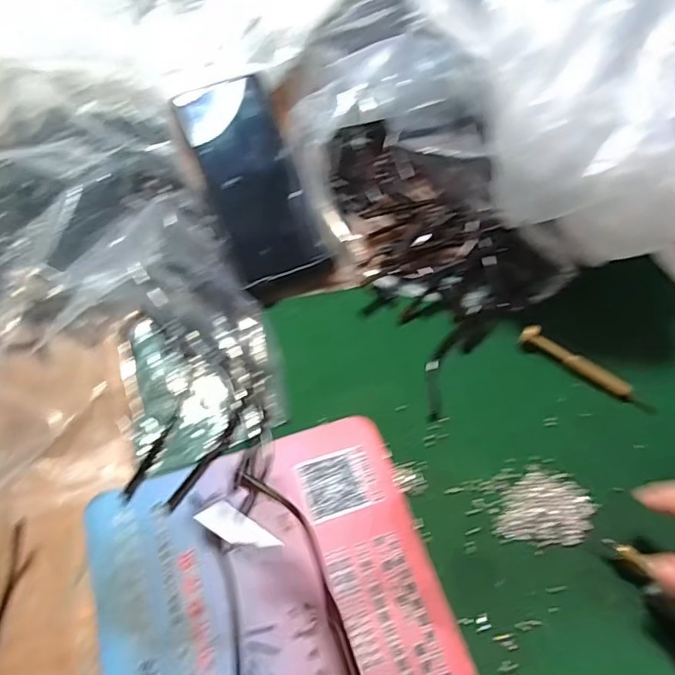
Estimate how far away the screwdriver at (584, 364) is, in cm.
34.7
